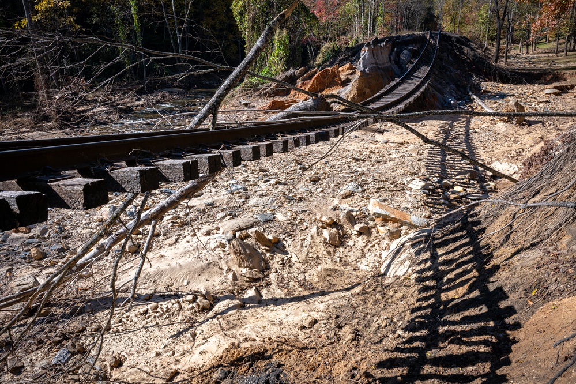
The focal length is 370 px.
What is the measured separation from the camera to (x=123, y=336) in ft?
12.9

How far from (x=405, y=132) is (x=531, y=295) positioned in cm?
729

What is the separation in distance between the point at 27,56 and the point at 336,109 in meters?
8.57

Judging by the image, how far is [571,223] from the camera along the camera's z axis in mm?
3129

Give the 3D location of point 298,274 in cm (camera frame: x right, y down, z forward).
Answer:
(14, 108, 485)

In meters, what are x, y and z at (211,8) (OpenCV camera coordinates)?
(-4.99, -12.01, 24.30)

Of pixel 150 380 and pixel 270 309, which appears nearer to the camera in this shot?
pixel 150 380

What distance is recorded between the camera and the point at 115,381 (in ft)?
11.0

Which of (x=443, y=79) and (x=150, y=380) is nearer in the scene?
(x=150, y=380)

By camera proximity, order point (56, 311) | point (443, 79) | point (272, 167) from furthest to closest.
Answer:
point (443, 79) → point (272, 167) → point (56, 311)

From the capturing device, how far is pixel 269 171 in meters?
7.36

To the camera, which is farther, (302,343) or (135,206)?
(135,206)

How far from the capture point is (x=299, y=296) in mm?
4473

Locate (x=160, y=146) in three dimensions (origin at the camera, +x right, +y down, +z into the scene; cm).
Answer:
(-129, -46, 374)

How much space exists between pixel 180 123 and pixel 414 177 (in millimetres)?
9016

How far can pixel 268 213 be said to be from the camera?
19.2 ft

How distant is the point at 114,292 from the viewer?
3.03 metres

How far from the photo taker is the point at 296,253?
16.9 feet

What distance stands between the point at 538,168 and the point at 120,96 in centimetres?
621

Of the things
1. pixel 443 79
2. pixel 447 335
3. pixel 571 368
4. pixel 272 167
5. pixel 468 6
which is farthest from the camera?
pixel 468 6

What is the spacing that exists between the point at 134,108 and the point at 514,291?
1649 centimetres

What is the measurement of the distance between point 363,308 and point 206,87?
2355 cm

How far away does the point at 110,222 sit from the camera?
2.62 metres
